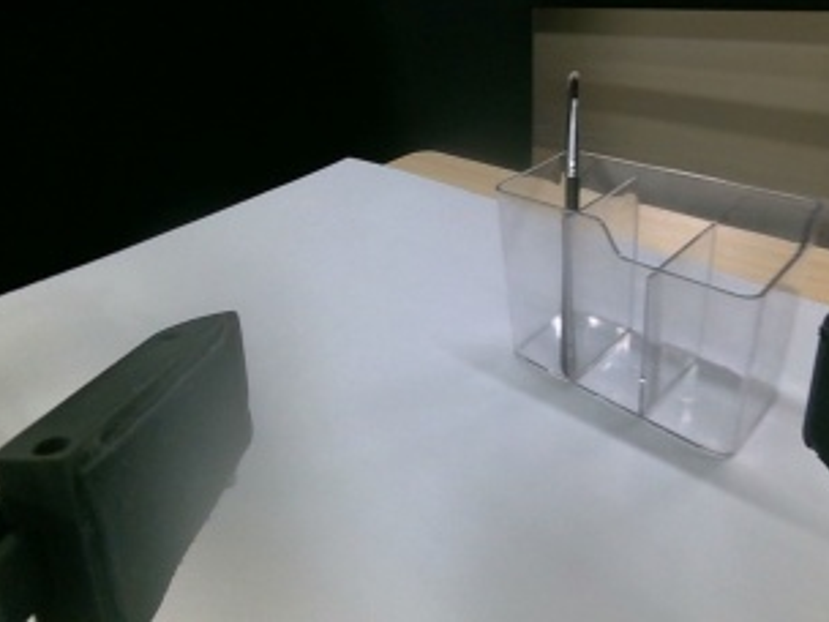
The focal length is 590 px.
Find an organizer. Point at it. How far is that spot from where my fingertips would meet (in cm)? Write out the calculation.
Where the fingertips would meet: pixel (520, 327), depth ≈ 11.2 cm
Organizer: pixel (650, 274), depth ≈ 23.5 cm
Forward = object depth - fingertip depth = 23.5 - 11.2 = 12.3 cm
Right of the fingertips ≈ 6.1 cm
Down from the fingertips ≈ -1.4 cm
Straight-line distance = sqrt(forward^2 + right^2 + down^2) = sqrt(12.3^2 + 6.1^2 + (-1.4)^2) = 13.8 cm
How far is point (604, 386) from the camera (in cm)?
28.8
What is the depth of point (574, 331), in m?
0.285
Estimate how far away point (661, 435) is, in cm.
27.2
